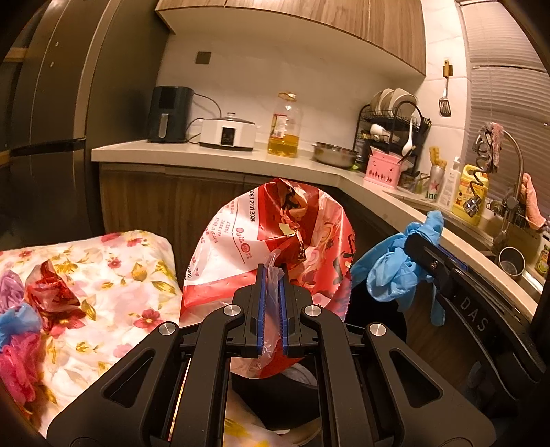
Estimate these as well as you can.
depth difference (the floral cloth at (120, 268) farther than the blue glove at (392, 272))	18.3 cm
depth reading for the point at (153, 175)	67.1 cm
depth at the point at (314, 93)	113.0 cm
